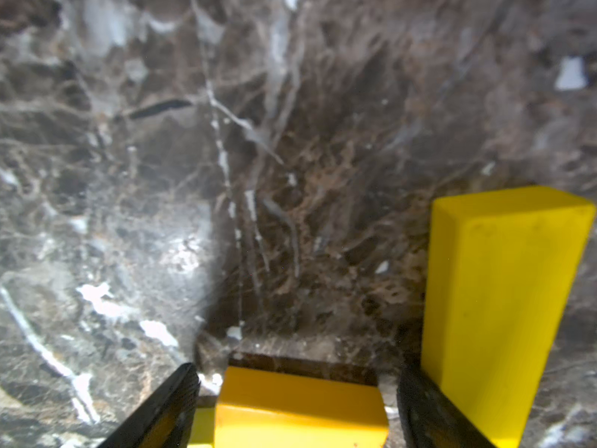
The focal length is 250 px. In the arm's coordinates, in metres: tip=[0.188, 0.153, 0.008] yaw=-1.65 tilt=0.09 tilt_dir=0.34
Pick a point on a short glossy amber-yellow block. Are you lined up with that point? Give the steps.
Short glossy amber-yellow block: at (301, 410)
Spot straight below the gripper: (297, 372)
Error right in the image ≈ 0.002 m
Error up in the image ≈ -0.002 m
Image right, in the arm's axes = (cos(yaw), sin(yaw)) = (cos(-1.65), sin(-1.65)) = (-0.079, -0.997)
Image up, in the arm's axes = (-sin(yaw), cos(yaw)) = (0.997, -0.079)
Move = error right * image right + error up * image up = 0.002 * (-0.079, -0.997) + (-0.002) * (0.997, -0.079) = (-0.002, -0.002) m
New position = tip + move = (0.188, 0.153) + (-0.002, -0.002) = (0.186, 0.151) m
Distance to move = sqrt((-0.002)^2 + (-0.002)^2) = 0.003 m
Lined up (within 0.02 m)? 0.003 < 0.02, so yes
